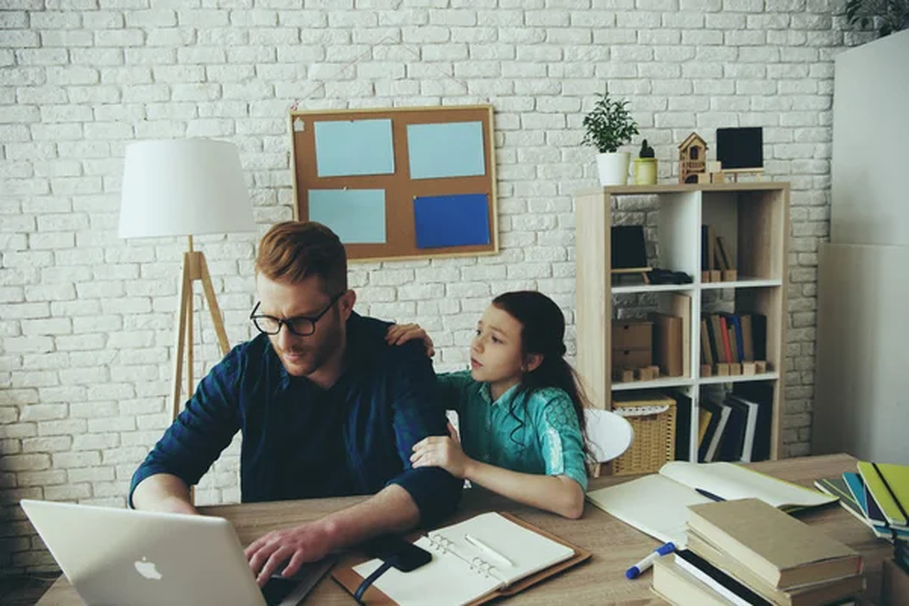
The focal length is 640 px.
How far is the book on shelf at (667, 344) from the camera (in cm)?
300.6
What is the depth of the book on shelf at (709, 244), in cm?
299.6
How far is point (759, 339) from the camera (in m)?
3.08
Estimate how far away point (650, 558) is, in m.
1.14
